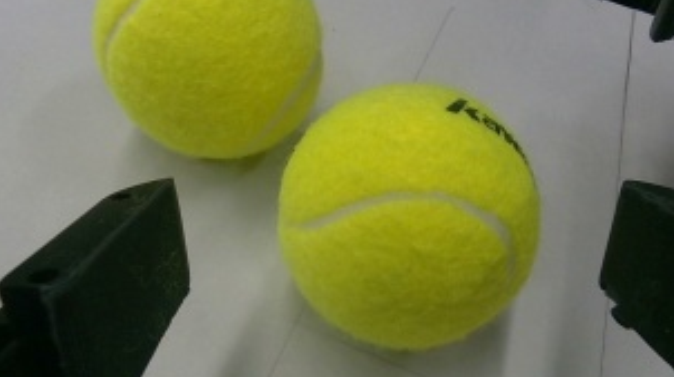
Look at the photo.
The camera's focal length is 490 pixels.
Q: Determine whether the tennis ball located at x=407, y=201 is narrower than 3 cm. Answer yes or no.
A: no
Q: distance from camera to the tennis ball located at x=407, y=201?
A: 97 mm
